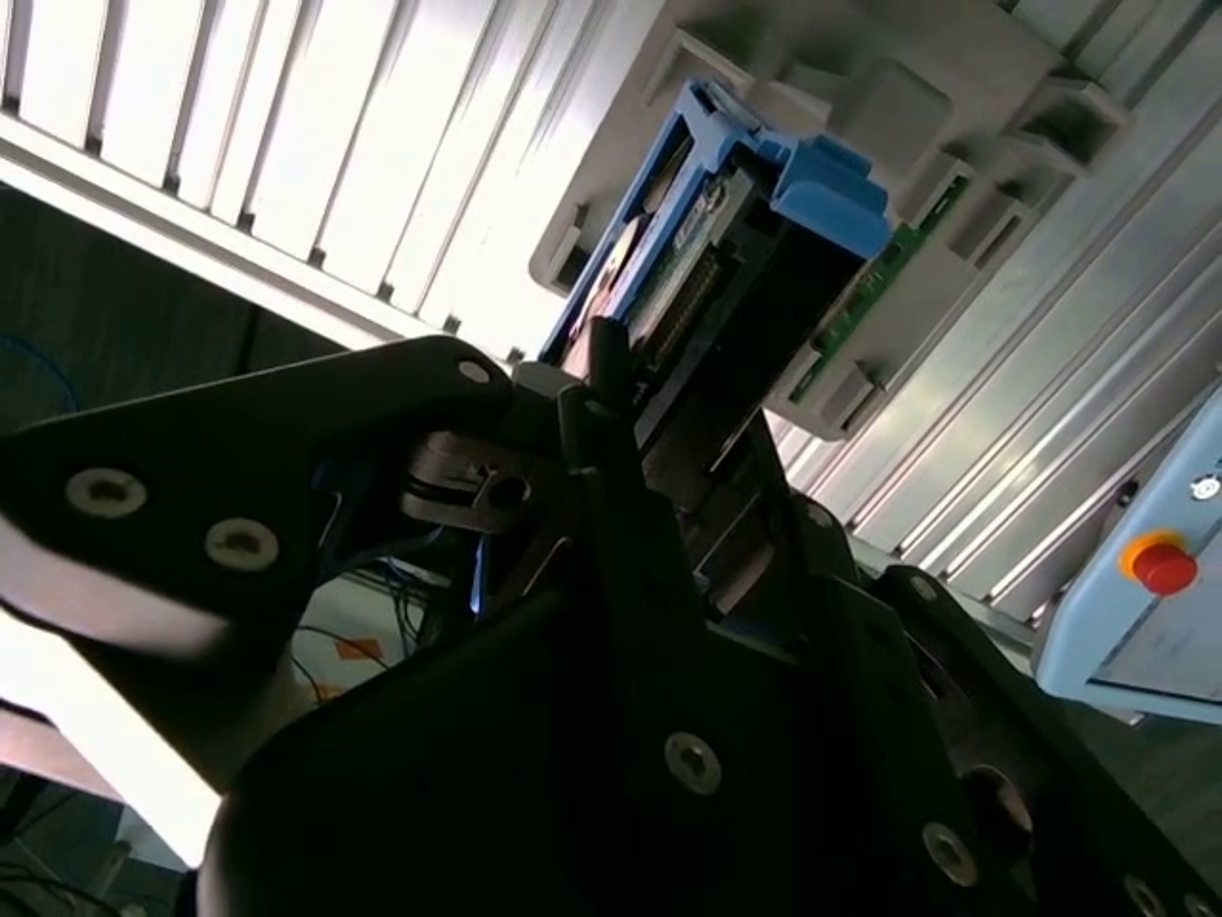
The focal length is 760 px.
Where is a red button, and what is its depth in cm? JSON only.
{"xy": [1158, 562], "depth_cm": 42.3}
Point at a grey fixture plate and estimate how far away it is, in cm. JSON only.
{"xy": [917, 88], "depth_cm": 22.6}
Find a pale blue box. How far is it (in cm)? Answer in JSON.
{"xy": [1146, 640], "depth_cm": 47.9}
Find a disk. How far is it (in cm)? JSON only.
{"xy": [795, 203], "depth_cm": 11.8}
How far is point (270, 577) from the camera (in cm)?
6.9
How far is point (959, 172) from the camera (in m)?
0.346
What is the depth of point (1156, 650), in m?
0.484
